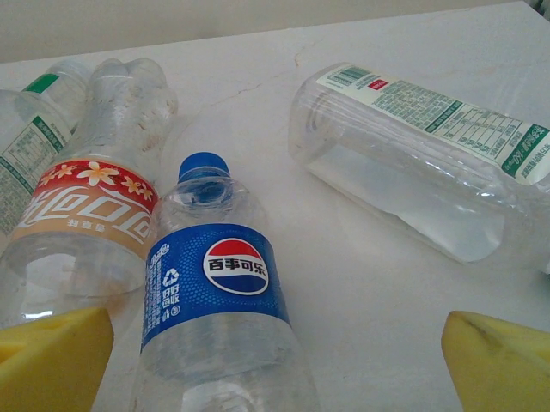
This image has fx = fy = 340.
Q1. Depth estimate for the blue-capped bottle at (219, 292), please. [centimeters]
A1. 11.7 cm

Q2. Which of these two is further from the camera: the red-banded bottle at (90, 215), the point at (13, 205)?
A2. The point at (13, 205)

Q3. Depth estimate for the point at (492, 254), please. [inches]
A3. 6.4 in

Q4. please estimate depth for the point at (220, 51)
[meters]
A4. 0.359 m

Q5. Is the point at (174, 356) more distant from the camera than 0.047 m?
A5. Yes

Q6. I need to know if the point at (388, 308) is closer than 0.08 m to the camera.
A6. No

